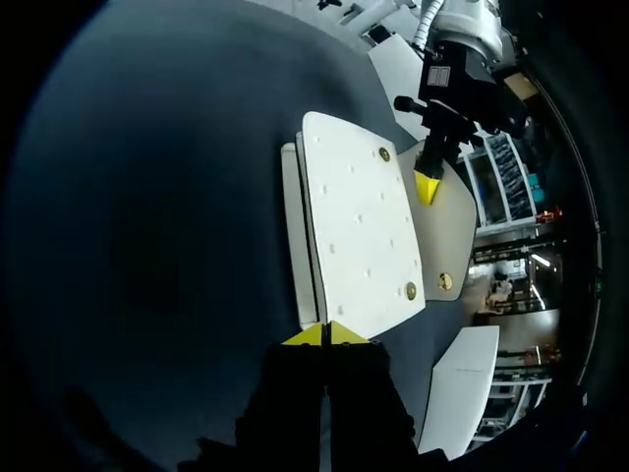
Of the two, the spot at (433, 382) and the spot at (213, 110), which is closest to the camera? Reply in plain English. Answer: The spot at (213, 110), I think.
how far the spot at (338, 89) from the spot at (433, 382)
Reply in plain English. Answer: Approximately 25 in.
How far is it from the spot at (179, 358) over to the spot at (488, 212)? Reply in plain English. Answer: Roughly 108 in in a straight line.
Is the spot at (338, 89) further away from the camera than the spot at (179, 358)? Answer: yes
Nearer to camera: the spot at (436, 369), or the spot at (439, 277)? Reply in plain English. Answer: The closer one is the spot at (439, 277).
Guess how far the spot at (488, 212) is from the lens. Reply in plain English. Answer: The camera is 74 in from the spot at (488, 212).
